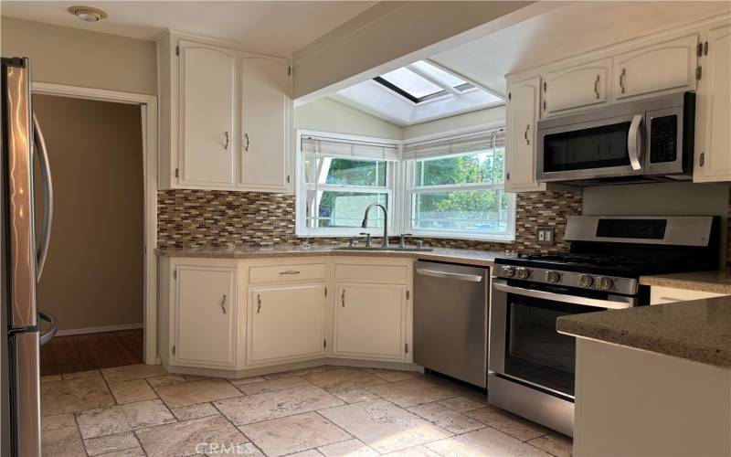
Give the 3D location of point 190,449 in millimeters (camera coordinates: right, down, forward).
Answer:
(-785, 989, 2418)

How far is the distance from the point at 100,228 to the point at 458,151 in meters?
3.17

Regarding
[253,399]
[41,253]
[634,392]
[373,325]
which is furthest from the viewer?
[373,325]

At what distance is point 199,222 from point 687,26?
319cm

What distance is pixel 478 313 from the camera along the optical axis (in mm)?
3111

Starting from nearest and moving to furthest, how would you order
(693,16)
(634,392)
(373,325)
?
(634,392)
(693,16)
(373,325)

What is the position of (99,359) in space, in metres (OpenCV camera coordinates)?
(-1.91, 0.94, 3.87)

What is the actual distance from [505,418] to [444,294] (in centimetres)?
81

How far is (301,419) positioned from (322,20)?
236 centimetres

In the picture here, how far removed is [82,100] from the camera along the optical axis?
15.1 ft

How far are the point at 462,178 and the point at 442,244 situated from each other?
0.55 m

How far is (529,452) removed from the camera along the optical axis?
2.43m

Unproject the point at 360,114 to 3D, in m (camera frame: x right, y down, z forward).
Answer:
(-0.04, -0.98, 4.66)

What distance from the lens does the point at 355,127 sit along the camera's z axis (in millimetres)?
4629

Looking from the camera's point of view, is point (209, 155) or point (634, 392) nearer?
point (634, 392)

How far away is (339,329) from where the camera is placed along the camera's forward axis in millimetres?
3746

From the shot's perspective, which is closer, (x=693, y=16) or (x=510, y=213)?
(x=693, y=16)

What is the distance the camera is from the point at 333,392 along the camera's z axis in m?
3.22

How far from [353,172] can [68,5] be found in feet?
7.82

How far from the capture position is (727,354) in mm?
762

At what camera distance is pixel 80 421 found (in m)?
2.73

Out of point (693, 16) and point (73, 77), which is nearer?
point (693, 16)

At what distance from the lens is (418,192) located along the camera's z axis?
186 inches
